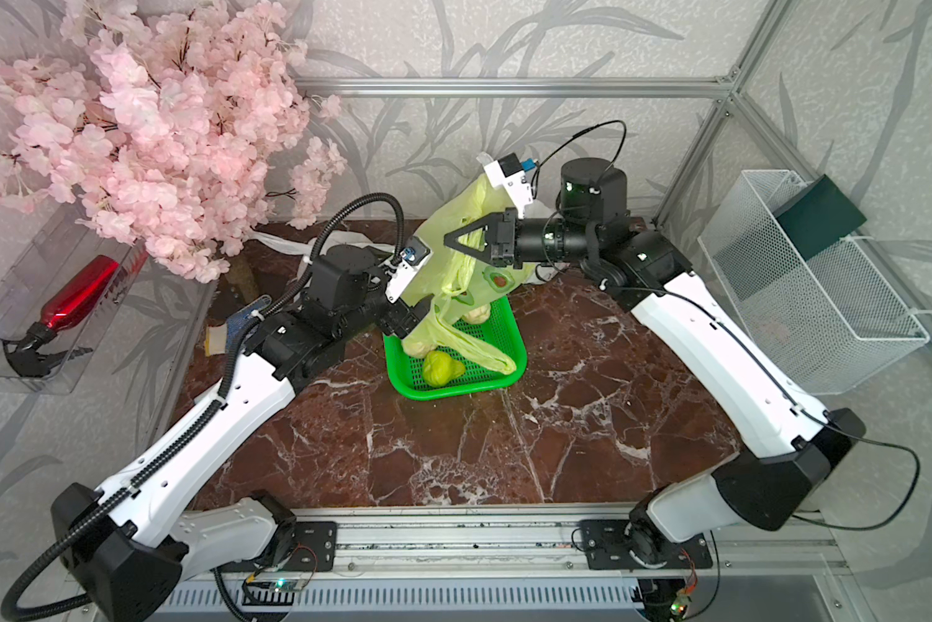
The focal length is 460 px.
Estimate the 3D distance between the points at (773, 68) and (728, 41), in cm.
9.9
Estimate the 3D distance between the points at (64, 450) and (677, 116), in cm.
135.2
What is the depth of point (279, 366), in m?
0.479
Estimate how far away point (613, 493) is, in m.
0.807
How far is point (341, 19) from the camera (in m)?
0.878
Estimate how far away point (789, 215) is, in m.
0.764
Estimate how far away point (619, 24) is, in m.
0.890
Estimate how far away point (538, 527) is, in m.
0.784
